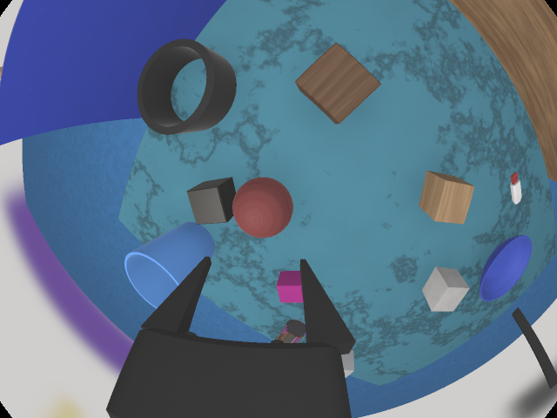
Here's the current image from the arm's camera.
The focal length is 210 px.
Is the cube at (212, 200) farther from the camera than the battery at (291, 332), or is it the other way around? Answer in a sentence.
Looking at the cube at (212, 200) and the battery at (291, 332), the one further back is the battery.
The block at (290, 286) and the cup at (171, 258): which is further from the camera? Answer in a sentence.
Of the block at (290, 286) and the cup at (171, 258), the camera is farther from the block.
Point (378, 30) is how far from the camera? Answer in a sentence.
The distance from the camera to point (378, 30) is 0.135 m.
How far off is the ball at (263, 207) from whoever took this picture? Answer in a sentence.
The distance between the camera and the ball at (263, 207) comes out to 0.168 m.
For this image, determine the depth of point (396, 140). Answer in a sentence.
Point (396, 140) sits 0.175 m from the camera.
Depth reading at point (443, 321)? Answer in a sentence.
From the viewpoint of this photo, point (443, 321) is 0.249 m away.
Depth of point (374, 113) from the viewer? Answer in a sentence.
Along the camera's viewing axis, point (374, 113) is 0.170 m out.
